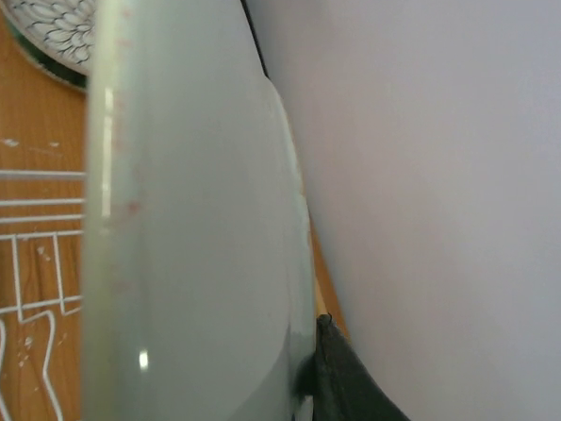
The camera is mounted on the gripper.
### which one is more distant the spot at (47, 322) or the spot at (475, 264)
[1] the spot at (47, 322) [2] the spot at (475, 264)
2

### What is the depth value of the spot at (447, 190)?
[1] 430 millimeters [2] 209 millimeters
1

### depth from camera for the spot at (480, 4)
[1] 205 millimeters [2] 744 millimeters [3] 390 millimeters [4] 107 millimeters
3

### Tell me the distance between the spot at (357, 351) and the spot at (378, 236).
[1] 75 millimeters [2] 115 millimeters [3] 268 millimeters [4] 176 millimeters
4

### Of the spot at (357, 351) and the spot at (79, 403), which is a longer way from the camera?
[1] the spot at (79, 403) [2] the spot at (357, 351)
2

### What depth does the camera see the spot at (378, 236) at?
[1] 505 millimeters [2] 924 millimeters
1

